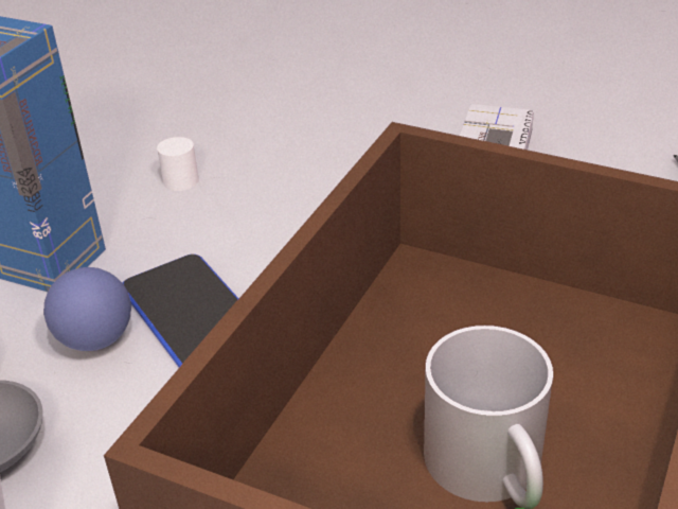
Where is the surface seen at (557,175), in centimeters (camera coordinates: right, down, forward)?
(17.5, -6.3, 74.9)

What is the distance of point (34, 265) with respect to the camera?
2.687 feet

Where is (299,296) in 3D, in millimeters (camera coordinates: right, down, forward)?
(-29, 30, 685)

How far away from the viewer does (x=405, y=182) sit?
823mm

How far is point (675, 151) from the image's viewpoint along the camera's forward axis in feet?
3.211

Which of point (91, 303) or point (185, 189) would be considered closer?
point (91, 303)

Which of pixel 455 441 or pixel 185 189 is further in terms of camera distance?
pixel 185 189

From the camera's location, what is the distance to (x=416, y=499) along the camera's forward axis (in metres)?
0.637

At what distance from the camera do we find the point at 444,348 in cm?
64.1

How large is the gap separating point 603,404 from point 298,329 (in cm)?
23.4

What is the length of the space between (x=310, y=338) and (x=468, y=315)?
0.467 ft

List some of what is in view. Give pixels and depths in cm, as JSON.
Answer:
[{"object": "ball", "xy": [87, 309], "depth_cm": 73.0}, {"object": "box", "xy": [18, 147], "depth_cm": 74.2}, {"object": "mug", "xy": [487, 439], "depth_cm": 59.5}]

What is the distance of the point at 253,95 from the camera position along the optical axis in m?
1.108

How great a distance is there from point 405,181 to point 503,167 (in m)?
0.095

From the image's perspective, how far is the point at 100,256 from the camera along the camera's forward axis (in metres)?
0.873

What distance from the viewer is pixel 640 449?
0.662 m

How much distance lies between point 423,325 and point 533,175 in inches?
5.95
